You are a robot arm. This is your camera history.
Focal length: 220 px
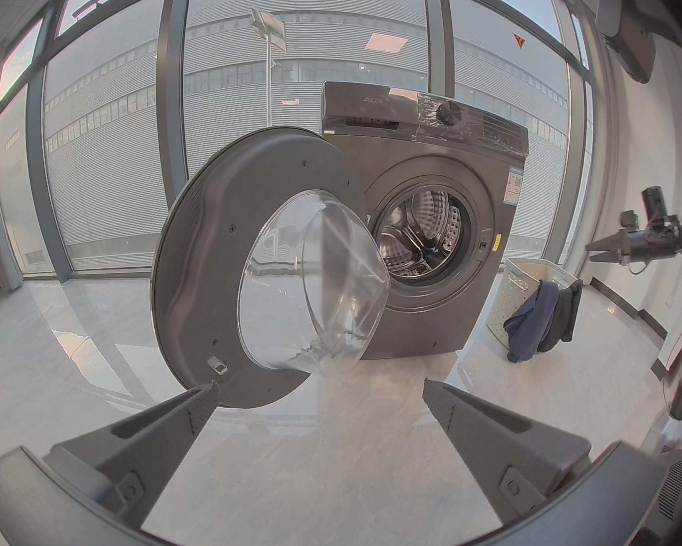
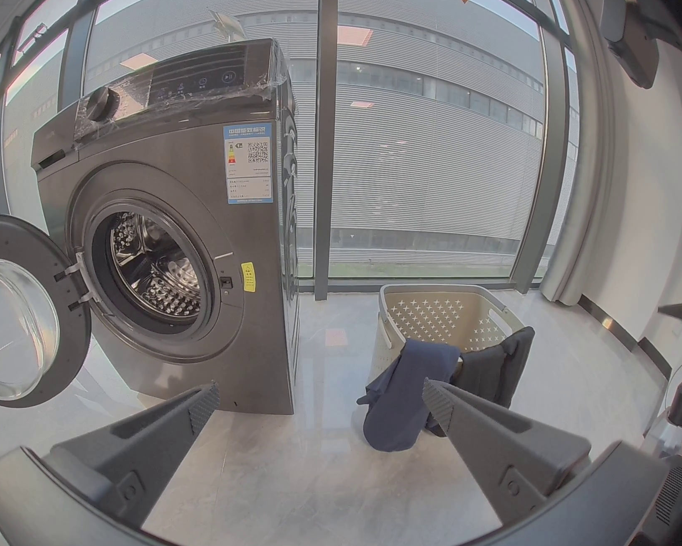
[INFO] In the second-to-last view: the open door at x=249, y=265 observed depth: 0.22 meters.
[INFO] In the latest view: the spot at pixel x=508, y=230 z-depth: 1.31 meters.
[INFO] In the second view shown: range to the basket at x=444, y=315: 0.68 meters.
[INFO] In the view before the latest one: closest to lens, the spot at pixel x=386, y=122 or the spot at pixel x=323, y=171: The spot at pixel x=323, y=171.
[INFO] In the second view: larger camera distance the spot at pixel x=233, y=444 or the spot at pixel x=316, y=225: The spot at pixel x=316, y=225.
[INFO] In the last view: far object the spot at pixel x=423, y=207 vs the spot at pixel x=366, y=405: The spot at pixel x=423, y=207.
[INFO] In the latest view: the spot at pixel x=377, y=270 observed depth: 1.30 meters.
